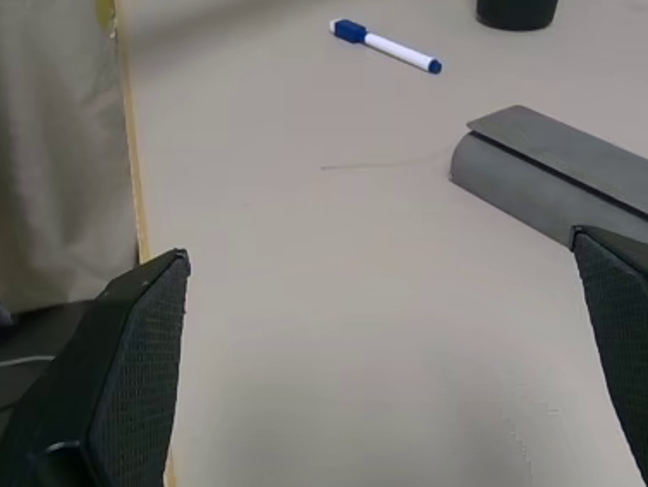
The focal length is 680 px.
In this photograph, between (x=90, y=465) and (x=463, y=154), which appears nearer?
(x=90, y=465)

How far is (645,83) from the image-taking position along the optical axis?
0.449 meters

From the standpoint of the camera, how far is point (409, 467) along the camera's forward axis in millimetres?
233

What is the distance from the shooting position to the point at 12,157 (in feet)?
3.728

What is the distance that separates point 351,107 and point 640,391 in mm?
356

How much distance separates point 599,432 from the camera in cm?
24.0

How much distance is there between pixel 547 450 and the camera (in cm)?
23.6

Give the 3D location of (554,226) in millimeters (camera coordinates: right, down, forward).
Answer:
(110, -8, 321)

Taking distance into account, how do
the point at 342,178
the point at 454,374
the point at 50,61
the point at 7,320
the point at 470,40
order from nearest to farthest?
1. the point at 454,374
2. the point at 342,178
3. the point at 470,40
4. the point at 50,61
5. the point at 7,320

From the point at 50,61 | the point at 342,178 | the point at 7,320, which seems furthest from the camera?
the point at 7,320

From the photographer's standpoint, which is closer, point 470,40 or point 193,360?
point 193,360

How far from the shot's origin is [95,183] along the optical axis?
122.1 centimetres

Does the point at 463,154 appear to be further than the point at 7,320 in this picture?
No

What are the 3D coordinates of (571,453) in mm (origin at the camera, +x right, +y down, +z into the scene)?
(86, 73, 234)

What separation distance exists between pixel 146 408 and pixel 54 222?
4.015ft

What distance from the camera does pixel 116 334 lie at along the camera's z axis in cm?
9.8

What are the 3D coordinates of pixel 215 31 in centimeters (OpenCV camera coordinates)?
(-8.7, -17.2, 54.7)

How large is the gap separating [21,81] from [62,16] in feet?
0.413

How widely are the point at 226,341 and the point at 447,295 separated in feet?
0.322

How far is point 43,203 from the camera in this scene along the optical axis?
1.200m

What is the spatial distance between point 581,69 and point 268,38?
23.7cm

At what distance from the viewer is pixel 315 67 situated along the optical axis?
19.19 inches

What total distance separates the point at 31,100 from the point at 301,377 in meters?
0.984
